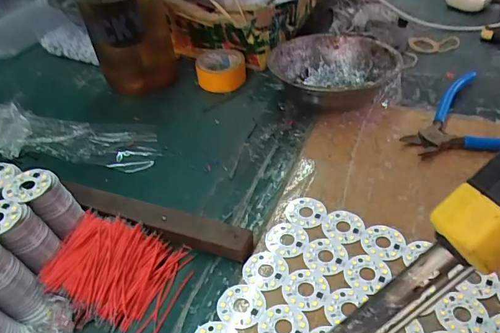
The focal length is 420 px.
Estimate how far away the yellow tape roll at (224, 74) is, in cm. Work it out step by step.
Edges: (195, 71), (246, 71)
Physical size ≈ 5.6 cm
Size in pixels = 246 − 195 = 51 px
Distance from the camera = focal length × physical size / size in pixels = 420 × 5.6 / 51 = 46.1 cm
